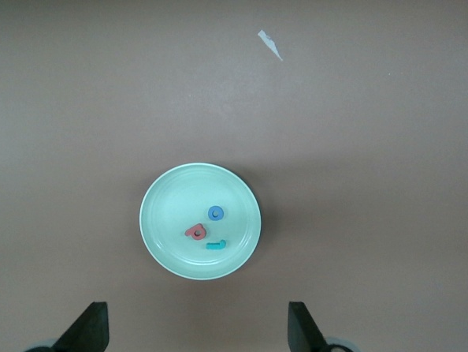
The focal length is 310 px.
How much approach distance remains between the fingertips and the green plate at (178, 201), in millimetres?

352 mm along the approach axis.

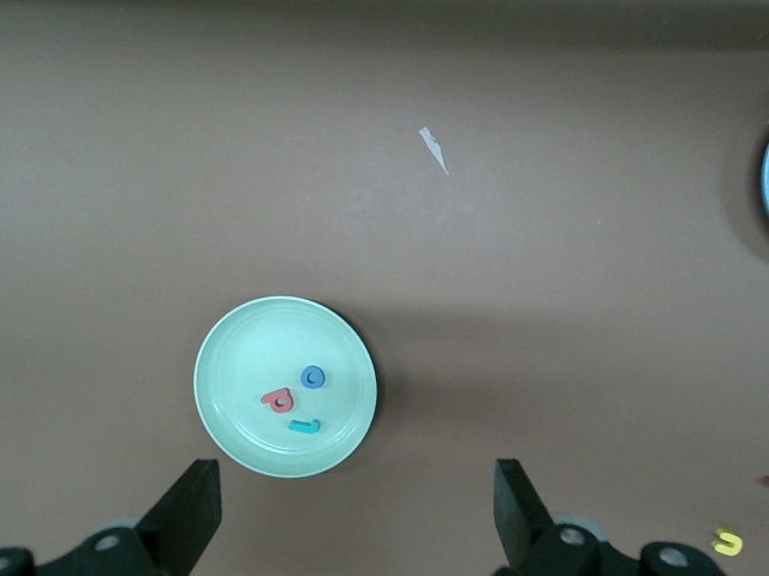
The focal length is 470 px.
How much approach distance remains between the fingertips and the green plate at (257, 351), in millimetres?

347 mm along the approach axis.

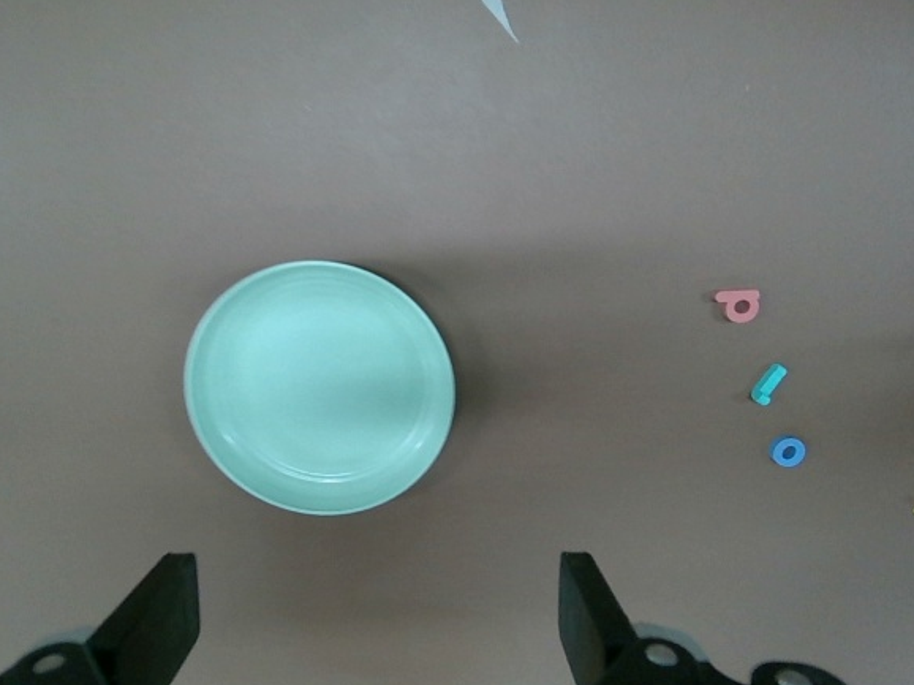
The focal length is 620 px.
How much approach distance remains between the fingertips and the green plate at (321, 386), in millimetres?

311 mm along the approach axis.

